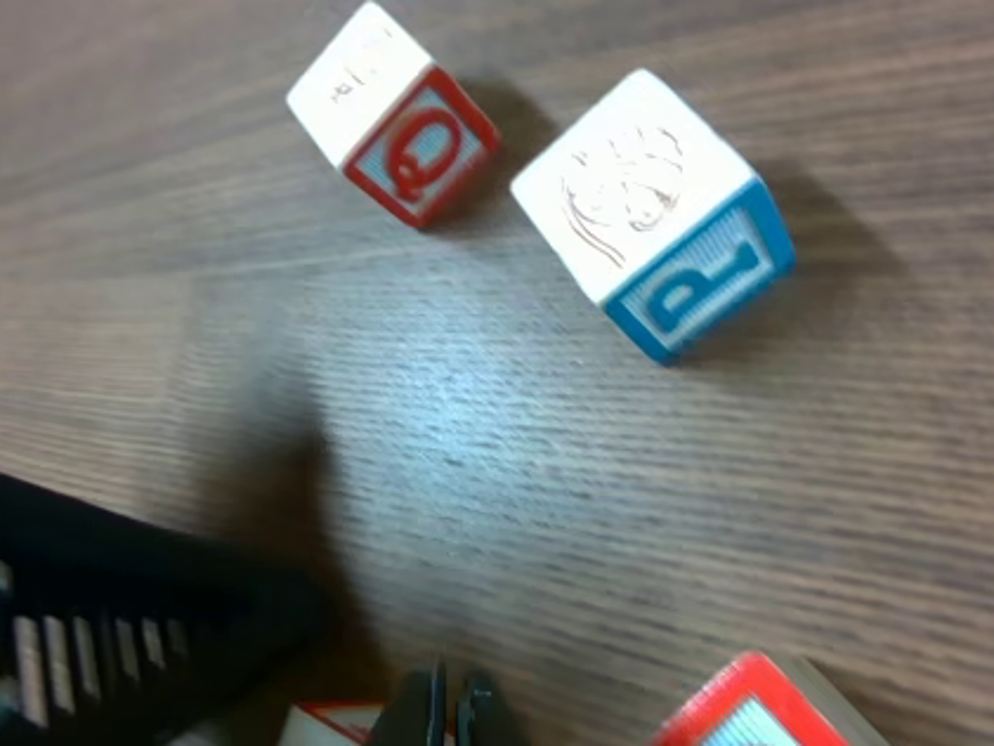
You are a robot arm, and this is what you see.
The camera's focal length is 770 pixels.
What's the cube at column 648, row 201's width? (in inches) I'd say 1.1 inches.
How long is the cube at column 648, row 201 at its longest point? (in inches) My estimate is 1.6 inches.
